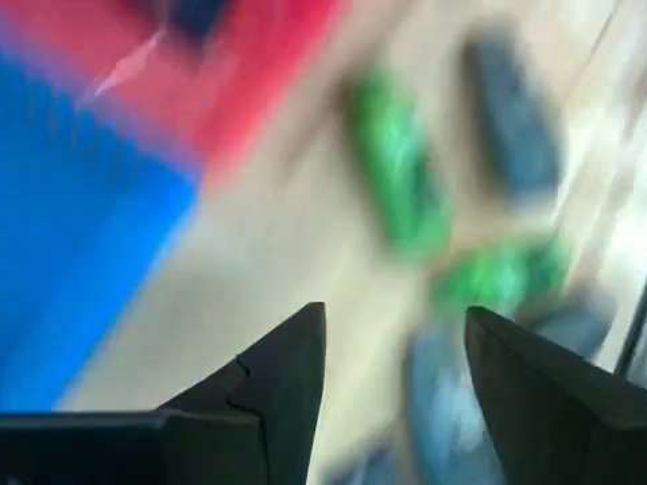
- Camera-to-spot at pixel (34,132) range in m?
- Approximately 0.166 meters.
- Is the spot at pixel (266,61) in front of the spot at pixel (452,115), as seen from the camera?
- yes
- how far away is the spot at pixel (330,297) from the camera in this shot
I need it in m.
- It's roughly 0.223 meters from the lens.
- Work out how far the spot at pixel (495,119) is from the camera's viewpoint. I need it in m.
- Its depth is about 0.243 meters.
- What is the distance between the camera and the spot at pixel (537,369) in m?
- Estimated at 0.070 meters.
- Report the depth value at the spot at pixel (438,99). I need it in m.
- I'd say 0.254 meters.
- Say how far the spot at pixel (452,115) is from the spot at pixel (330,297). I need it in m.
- They're about 0.133 meters apart.
